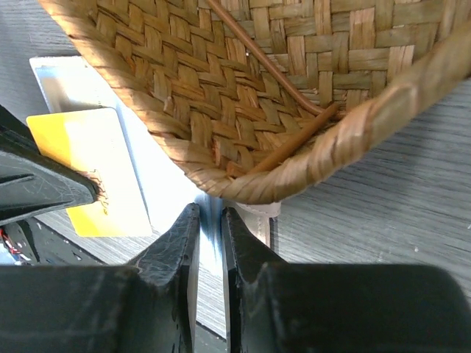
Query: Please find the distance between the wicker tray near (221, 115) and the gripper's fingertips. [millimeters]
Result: Approximately 76 millimeters.
